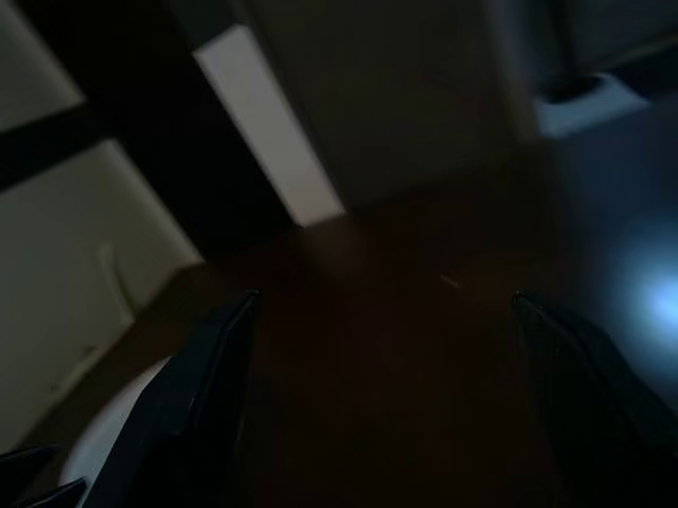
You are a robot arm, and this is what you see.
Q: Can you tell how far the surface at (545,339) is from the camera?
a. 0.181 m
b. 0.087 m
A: b
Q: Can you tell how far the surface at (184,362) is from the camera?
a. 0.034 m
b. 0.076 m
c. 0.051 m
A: b
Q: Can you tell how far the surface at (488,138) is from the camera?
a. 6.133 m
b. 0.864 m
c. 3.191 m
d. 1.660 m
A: b
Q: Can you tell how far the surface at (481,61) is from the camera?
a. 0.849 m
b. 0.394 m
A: a
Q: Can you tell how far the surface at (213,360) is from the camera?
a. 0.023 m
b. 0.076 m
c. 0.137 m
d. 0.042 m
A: b
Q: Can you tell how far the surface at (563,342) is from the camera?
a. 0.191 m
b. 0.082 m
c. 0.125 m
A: b
